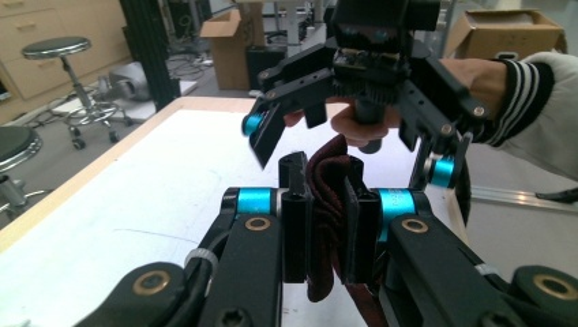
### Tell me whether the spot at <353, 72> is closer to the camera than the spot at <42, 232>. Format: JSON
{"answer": true}

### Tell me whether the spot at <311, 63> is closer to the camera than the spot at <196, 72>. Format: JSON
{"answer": true}

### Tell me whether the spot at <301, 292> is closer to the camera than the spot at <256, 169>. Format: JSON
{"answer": true}

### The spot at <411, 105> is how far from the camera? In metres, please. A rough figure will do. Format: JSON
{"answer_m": 0.18}

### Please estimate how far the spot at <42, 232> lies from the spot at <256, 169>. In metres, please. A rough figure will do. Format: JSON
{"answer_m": 0.28}

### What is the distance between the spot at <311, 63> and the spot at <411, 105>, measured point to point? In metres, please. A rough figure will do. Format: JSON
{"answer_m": 0.08}

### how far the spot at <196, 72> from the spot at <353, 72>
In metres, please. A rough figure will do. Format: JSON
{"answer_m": 2.89}

